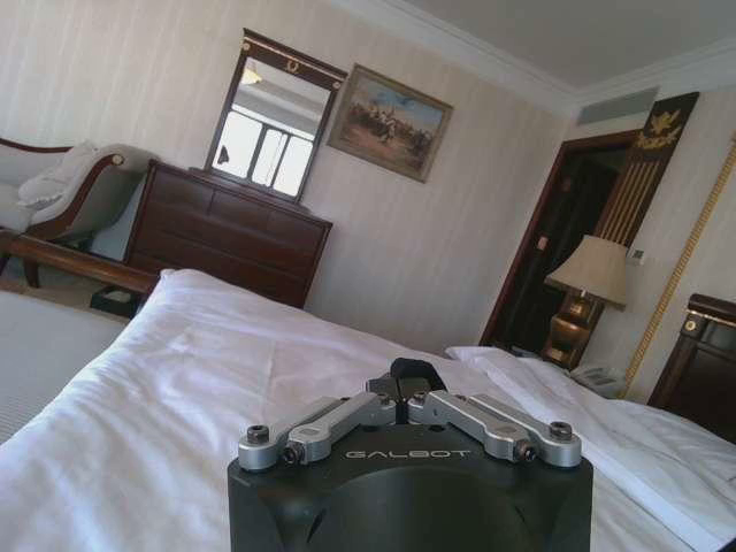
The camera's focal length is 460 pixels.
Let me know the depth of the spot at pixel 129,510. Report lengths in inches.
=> 18.8 inches.
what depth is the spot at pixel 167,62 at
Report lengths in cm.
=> 301.7 centimeters.
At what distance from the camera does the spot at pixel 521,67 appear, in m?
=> 3.431 meters.
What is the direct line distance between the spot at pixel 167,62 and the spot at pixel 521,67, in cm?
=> 255.3 centimeters.
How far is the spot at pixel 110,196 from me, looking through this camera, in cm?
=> 268.4 centimeters.
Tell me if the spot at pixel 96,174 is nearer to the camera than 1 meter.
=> No.
